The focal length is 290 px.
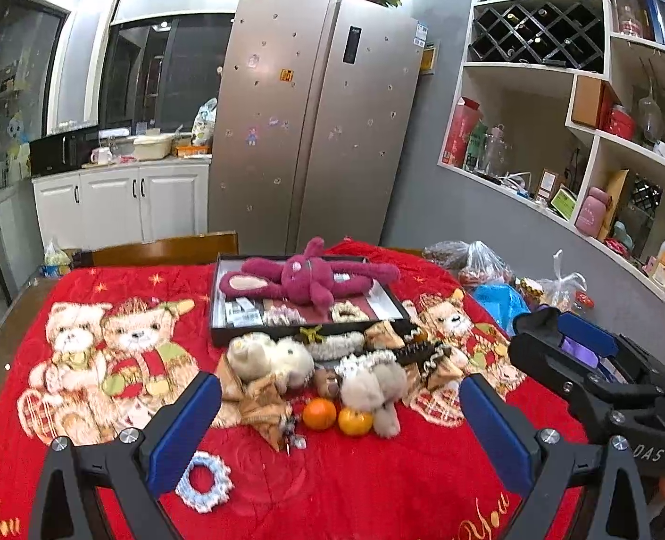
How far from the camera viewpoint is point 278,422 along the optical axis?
0.264 metres

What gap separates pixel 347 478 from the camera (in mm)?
249

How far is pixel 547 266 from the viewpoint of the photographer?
0.703m

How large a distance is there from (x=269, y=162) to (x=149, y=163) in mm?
805

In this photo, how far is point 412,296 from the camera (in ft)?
1.927

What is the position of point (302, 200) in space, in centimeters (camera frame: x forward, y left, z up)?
(135.0, 14.5, 33.1)

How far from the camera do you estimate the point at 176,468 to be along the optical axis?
0.064m

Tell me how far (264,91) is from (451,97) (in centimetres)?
81.1

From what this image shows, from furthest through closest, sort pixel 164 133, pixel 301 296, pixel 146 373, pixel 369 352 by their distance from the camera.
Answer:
pixel 164 133, pixel 301 296, pixel 369 352, pixel 146 373

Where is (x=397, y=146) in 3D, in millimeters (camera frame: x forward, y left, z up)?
(1331, -319, 619)

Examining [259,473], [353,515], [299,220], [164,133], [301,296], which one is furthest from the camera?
[164,133]

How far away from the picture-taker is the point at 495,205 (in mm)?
907

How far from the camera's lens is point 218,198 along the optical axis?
1.226 meters

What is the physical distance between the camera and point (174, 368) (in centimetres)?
33.2

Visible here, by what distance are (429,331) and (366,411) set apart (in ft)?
0.831

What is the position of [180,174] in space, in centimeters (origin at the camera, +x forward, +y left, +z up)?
(145.1, 88.0, 56.2)

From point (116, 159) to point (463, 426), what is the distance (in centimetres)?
203.8

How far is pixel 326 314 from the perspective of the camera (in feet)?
1.584

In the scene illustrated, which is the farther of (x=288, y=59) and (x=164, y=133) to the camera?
(x=164, y=133)

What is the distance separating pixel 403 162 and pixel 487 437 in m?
1.530

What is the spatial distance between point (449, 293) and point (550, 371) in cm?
55.1

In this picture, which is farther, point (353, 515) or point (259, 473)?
point (259, 473)
